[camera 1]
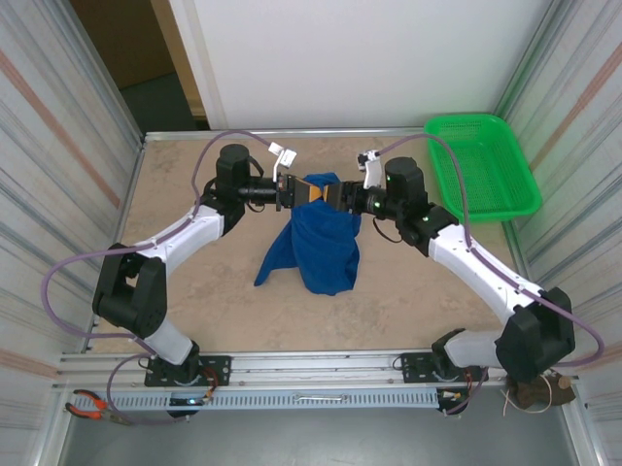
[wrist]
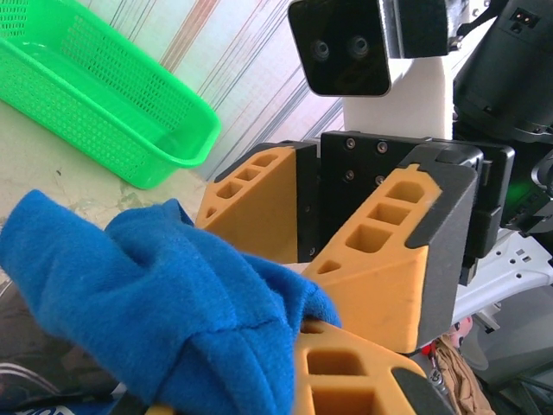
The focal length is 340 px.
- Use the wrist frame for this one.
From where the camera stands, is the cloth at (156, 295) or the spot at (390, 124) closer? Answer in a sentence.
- The cloth at (156, 295) sits closer.
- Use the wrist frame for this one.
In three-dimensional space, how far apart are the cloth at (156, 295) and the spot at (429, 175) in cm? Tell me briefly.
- 9.2 centimeters or so.
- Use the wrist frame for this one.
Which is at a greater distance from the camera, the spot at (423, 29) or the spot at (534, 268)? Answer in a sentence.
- The spot at (534, 268) is deeper.
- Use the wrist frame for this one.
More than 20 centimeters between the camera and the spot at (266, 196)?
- No.
